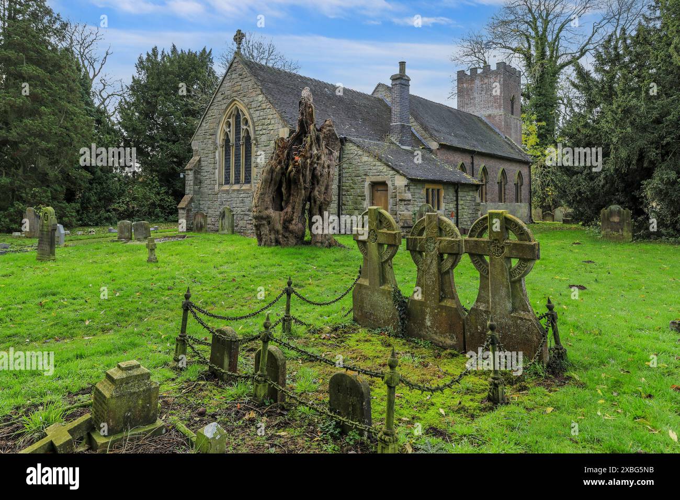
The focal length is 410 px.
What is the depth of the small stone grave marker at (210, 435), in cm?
330.1
